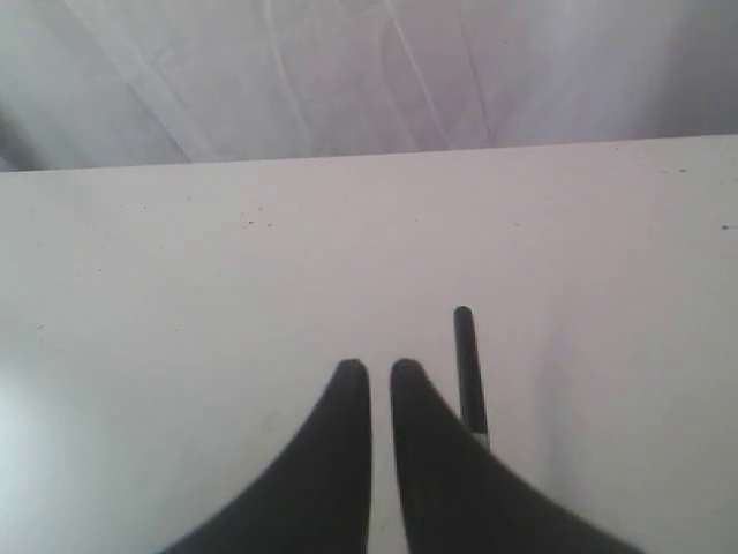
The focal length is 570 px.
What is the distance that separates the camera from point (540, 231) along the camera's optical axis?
12.39 inches

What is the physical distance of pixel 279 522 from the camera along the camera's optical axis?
6.6cm

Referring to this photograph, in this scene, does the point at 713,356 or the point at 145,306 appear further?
the point at 145,306

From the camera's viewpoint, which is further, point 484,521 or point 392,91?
point 392,91

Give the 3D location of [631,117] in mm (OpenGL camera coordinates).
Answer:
(190, 91, -409)

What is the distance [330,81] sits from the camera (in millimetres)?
534

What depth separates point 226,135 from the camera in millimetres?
671

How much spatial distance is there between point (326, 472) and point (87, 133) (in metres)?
0.86

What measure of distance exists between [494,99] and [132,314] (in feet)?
1.06

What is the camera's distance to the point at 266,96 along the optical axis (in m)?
0.59

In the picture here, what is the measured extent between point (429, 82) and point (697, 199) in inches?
9.83

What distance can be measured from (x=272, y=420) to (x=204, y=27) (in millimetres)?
413

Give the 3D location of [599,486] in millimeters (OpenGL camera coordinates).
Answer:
(87, -90, -214)

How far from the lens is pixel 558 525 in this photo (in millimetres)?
63

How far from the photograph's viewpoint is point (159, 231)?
1.599 ft

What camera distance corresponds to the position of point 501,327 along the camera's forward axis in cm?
28.0

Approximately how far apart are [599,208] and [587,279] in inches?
1.99

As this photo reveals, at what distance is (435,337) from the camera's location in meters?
0.29

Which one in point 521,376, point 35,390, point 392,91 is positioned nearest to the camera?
point 521,376

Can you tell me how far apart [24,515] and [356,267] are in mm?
233

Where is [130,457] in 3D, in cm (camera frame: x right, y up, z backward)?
(-12.8, -11.7, -31.7)

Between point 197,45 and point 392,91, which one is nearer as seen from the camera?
point 392,91

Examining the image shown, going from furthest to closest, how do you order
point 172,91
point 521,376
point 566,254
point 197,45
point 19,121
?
point 19,121, point 172,91, point 197,45, point 566,254, point 521,376
